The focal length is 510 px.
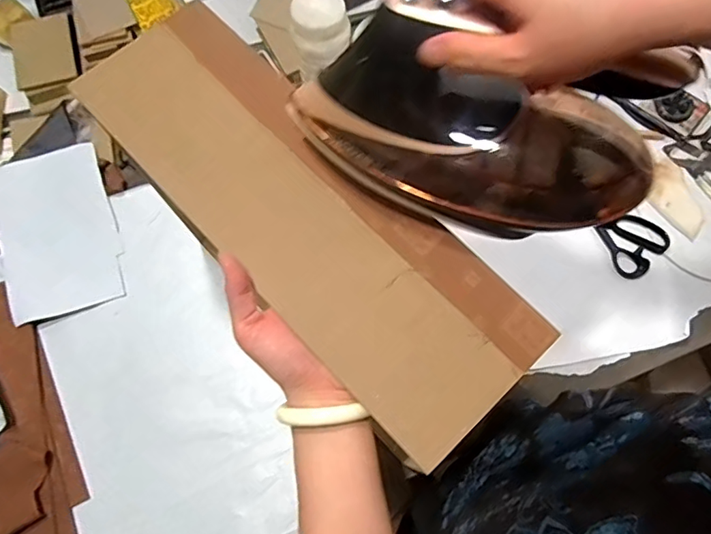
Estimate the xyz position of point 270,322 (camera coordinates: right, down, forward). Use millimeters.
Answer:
(-61, 41, 377)

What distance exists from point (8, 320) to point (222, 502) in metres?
0.386

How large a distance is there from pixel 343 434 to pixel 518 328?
0.148m

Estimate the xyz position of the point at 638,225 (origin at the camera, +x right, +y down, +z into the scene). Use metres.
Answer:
(0.422, -0.062, 0.743)

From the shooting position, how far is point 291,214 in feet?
1.345

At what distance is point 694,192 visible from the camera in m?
0.758

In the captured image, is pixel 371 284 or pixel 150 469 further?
pixel 150 469

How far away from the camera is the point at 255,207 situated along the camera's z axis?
41.3 centimetres

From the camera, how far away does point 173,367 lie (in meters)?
0.710

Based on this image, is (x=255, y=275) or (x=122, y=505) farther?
(x=122, y=505)

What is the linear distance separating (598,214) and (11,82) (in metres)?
0.906

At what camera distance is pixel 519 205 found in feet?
1.108

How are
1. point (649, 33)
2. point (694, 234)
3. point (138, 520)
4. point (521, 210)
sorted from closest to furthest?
point (649, 33), point (521, 210), point (138, 520), point (694, 234)

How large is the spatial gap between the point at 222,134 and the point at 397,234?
16.6 cm

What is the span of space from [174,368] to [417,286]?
1.494ft

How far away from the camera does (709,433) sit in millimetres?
228

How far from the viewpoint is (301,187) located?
0.417 meters

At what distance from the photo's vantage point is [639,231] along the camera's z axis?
0.741 meters

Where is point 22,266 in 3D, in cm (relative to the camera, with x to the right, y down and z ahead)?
(-47.4, 0.0, 76.5)

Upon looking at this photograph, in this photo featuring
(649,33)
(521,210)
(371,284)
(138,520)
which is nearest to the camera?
(649,33)

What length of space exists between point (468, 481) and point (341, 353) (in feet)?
0.495

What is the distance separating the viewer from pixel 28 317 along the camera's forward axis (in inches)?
28.81

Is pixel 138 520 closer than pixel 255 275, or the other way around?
pixel 255 275
